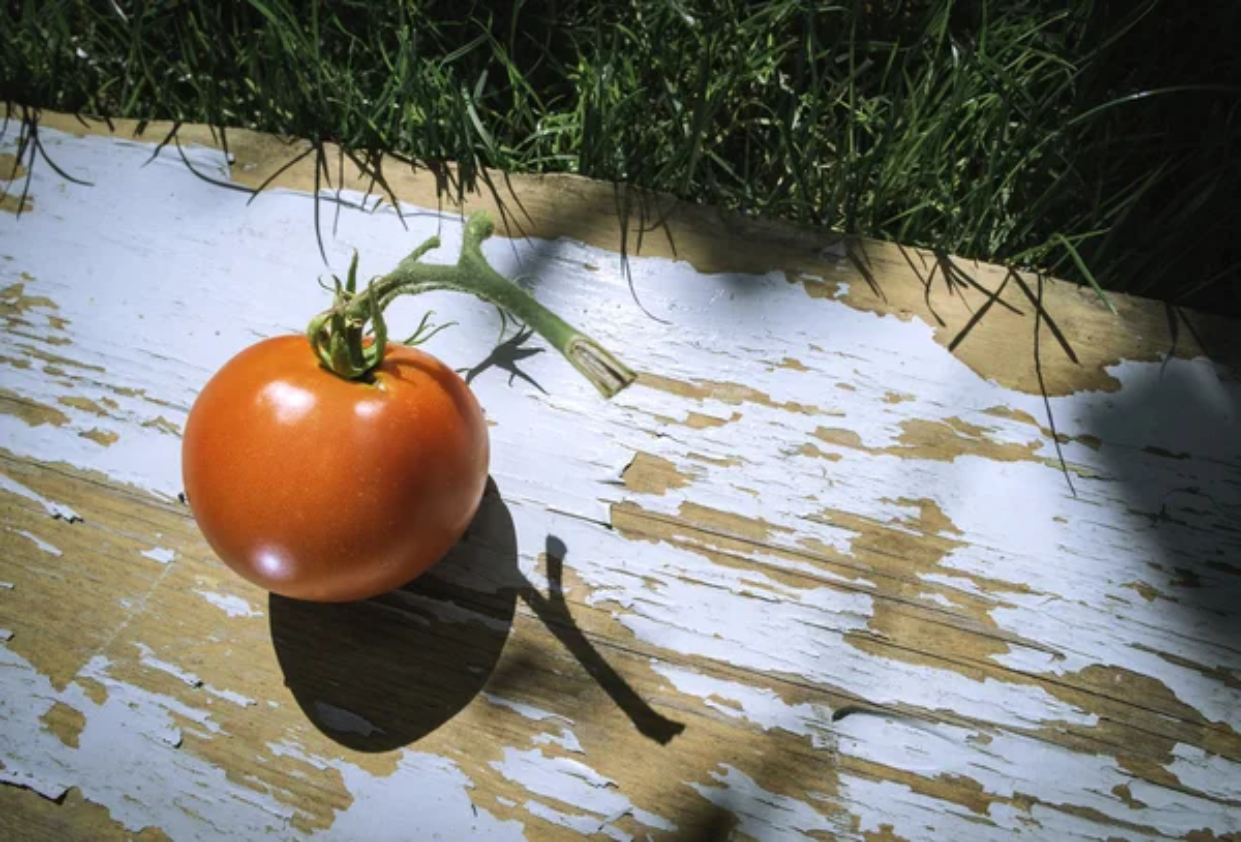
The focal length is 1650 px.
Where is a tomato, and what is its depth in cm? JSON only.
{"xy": [334, 468], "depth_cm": 36.0}
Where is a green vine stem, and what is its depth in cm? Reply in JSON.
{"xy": [464, 276], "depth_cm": 38.3}
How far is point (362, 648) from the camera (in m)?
0.411
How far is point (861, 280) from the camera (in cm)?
44.3
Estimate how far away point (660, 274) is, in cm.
44.7
